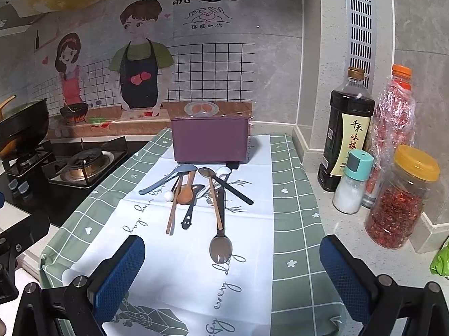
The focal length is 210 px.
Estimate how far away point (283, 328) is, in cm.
17.4
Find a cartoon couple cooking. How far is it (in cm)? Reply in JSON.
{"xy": [138, 61], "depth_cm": 58.2}
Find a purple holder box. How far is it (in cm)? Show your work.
Position in the image: (200, 139)
Edges: (173, 141), (247, 139)
Apparent size = √((247 - 173)² + (141 - 139)²) = 74 px
Physical size ≈ 17.8 cm
Depth = focal length · physical size / apparent size = 210 · 17.8 / 74 = 50.5 cm
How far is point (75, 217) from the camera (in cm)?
30.1
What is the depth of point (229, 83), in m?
0.60
